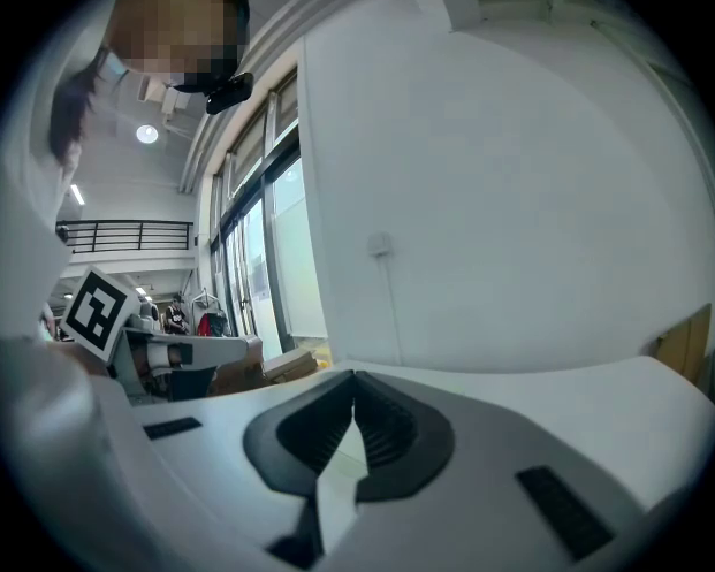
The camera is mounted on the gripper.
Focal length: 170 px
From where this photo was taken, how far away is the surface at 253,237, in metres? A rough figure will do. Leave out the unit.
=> 2.04
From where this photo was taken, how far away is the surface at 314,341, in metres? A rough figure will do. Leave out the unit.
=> 1.50
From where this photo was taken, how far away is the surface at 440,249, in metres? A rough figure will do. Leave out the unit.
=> 0.57
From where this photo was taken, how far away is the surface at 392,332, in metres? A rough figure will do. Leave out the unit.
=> 0.70
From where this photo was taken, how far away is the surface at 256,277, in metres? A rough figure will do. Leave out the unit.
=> 2.03
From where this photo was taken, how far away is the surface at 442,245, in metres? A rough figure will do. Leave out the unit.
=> 0.57
